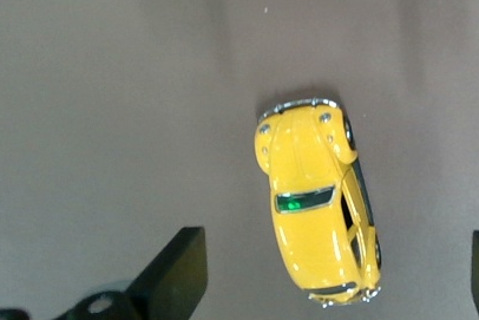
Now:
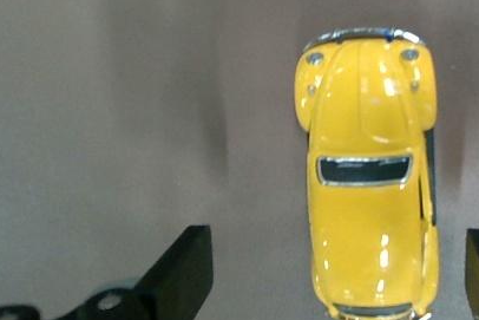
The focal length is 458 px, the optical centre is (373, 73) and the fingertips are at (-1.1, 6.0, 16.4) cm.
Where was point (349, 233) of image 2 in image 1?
[303, 243]
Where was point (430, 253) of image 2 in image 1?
[365, 247]
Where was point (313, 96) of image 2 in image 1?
[266, 154]
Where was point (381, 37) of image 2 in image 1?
[308, 105]
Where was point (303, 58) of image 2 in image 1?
[258, 129]
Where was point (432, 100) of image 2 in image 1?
[346, 145]
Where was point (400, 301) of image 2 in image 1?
[345, 281]
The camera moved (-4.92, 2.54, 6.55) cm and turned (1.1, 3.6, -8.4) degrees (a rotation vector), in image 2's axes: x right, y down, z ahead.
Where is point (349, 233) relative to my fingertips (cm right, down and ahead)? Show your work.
Same point in image 1: (303, 243)
Lens distortion: small
Without the rotation = (303, 243) rotated by (-1.1, -3.6, 8.4) degrees = (247, 241)
Disparity in x = 247 - 349 = -102 px
Pixels from centre = 247 - 373 = -126 px
Depth = (focal length · move right - pixels from centre · move ahead) / disparity = (458 · (-4.92) - (-126) · 6.55) / (-102) = (-2253.36 - (-825.3)) / (-102) = -1428.06 / (-102) = 14.0 cm
Right of the camera = (x - centre x) · depth / focal length = (349 - 373) · 14.0 / 458 = -0.7 cm
Down from the camera = (y - centre y) · depth / focal length = (233 - 73) · 14.0 / 458 = 4.9 cm
From the fingertips = (right, down, depth) - fingertips = (-0.7, 4.9, 14.0) - (-1.1, 6.0, 16.4) = (0.4, -1.1, -2.4) cm
Between the fingers? maybe
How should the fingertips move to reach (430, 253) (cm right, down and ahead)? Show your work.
Same point in image 1: (365, 247)
Lens distortion: small
Without the rotation = (365, 247) rotated by (-1.1, -3.6, 8.4) degrees = (310, 253)
Disparity in x = 310 - 430 = -120 px
Pixels from centre = 310 - 373 = -63 px
Depth = (focal length · move right - pixels from centre · move ahead) / disparity = (458 · (-4.92) - (-63) · 6.55) / (-120) = (-2253.36 - (-412.65)) / (-120) = -1840.71 / (-120) = 15.3 cm
Right of the camera = (x - centre x) · depth / focal length = (430 - 373) · 15.3 / 458 = 1.9 cm
Down from the camera = (y - centre y) · depth / focal length = (253 - 73) · 15.3 / 458 = 6.0 cm
From the fingertips = (right, down, depth) - fingertips = (1.9, 6.0, 15.3) - (-1.1, 6.0, 16.4) = (3.0, 0.0, -1.1) cm
Between the fingers? maybe
